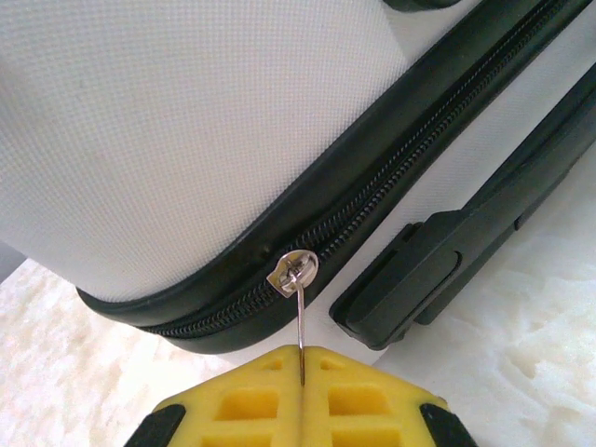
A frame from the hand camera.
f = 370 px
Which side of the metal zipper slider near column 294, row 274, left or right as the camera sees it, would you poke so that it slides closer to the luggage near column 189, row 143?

right

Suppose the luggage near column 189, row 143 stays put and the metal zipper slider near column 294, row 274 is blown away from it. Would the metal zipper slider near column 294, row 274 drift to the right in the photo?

yes

